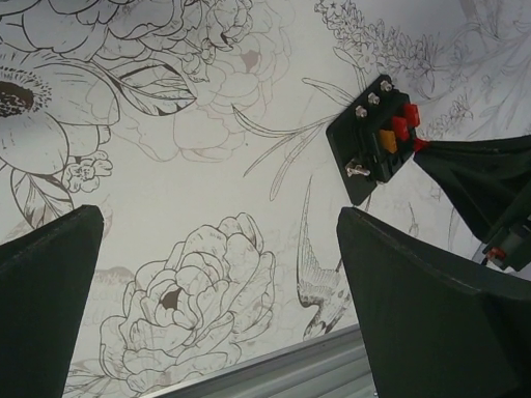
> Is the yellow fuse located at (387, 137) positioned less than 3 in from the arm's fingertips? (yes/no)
No
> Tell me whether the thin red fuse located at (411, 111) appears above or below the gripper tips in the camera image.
Above
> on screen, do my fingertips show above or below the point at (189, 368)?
Above
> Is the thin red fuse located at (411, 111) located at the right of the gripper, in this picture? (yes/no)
Yes
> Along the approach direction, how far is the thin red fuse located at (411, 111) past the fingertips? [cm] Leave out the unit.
14.0
